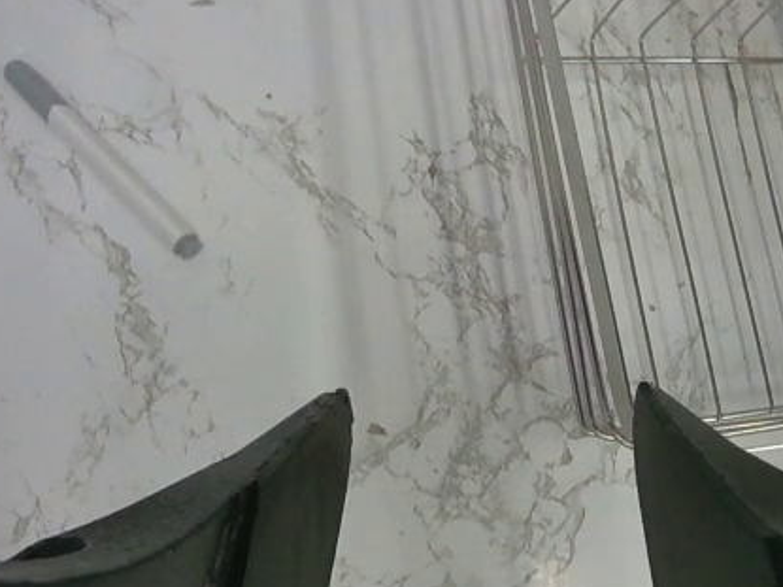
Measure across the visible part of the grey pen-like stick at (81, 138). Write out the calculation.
Real size ~ 12.6 cm
Edges: (7, 64), (196, 254)
Apparent size = sqrt((196 - 7)**2 + (254 - 64)**2) = 268 px
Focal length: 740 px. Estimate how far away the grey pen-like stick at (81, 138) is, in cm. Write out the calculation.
Distance from the camera = focal length * real size / apparent size = 740 * 12.6 / 268 = 34.8 cm
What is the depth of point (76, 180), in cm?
34.3
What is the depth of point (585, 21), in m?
0.43
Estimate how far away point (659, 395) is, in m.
0.14
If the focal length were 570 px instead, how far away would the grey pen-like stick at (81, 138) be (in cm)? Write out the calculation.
Distance from the camera = focal length * real size / apparent size = 570 * 12.6 / 268 = 26.8 cm
